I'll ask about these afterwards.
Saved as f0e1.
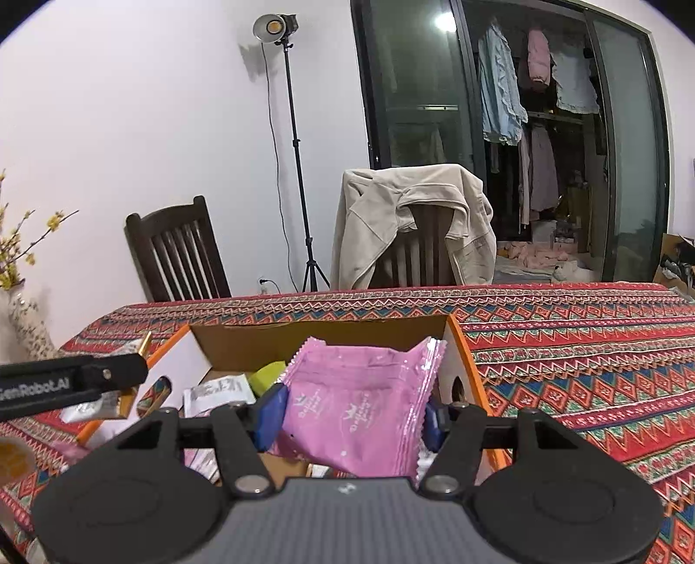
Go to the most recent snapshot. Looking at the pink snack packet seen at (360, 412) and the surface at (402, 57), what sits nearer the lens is the pink snack packet seen at (360, 412).
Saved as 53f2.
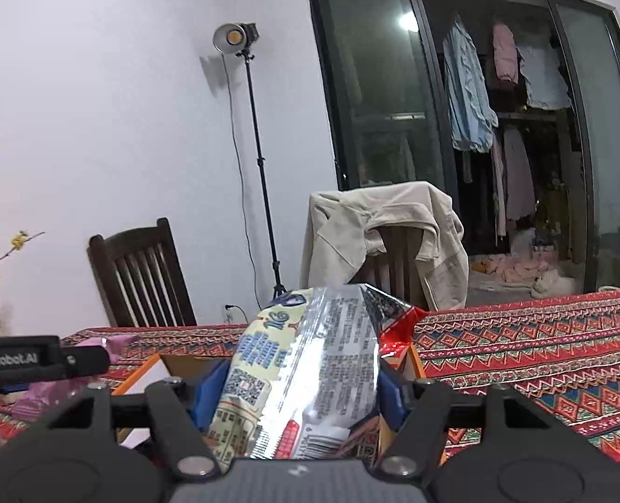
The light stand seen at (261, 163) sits 1.790 m from the camera.
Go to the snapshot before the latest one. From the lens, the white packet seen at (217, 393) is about 0.326 m away.
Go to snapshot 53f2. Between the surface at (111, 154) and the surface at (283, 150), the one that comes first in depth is the surface at (111, 154).
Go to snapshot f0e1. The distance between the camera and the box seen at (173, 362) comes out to 0.344 m.
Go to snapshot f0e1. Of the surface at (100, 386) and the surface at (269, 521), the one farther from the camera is the surface at (100, 386).
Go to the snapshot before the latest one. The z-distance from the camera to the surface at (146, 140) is 0.767 m.
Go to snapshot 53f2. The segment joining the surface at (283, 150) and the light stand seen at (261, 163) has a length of 0.150 m.
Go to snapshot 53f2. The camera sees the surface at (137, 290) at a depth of 0.982 m.
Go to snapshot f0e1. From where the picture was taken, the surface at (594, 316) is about 0.426 m away.
